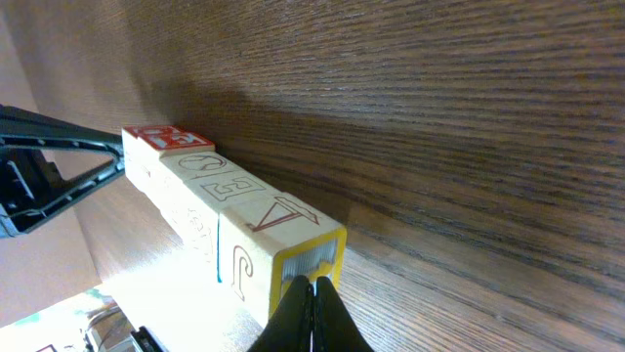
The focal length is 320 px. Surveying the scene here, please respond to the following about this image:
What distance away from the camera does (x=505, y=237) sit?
0.266 feet

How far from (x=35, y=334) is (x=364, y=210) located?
2.813m

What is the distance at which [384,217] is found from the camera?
10.7cm

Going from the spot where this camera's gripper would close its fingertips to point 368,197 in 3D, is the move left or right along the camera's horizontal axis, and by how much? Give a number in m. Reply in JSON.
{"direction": "right", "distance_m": 0.020}

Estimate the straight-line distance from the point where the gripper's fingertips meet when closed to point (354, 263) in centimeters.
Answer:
3.4

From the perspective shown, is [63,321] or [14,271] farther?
[63,321]

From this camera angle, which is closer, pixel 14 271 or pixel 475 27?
pixel 475 27

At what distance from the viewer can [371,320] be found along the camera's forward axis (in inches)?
4.97

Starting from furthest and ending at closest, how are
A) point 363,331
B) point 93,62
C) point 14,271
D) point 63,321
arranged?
1. point 63,321
2. point 14,271
3. point 93,62
4. point 363,331

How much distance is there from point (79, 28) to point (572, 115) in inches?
14.32

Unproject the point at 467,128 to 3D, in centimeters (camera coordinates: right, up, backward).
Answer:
(4.0, 1.2, -8.0)

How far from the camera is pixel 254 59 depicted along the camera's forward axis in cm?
12.9

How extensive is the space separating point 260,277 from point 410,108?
65mm

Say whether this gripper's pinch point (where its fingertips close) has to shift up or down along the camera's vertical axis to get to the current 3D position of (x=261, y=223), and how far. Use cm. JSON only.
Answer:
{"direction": "up", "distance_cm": 1.9}

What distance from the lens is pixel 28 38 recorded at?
474mm

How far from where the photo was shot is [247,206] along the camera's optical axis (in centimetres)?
11.3

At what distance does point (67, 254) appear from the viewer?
73.6 centimetres

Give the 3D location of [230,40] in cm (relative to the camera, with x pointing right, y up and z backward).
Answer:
(-3.4, 5.8, -13.6)

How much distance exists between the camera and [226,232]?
10.5cm

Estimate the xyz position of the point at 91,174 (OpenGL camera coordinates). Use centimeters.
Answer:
(-13.7, 0.0, -19.7)

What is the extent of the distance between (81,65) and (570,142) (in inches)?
15.47

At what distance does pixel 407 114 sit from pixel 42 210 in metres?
0.211

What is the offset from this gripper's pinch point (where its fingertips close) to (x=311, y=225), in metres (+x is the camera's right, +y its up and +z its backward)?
(0.001, 0.019, -0.008)

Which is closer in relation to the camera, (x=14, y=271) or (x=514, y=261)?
(x=514, y=261)

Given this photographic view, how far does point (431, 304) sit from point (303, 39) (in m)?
0.098

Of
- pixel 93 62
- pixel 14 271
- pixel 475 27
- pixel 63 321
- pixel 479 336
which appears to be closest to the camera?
pixel 475 27

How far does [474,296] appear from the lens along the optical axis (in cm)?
9.2
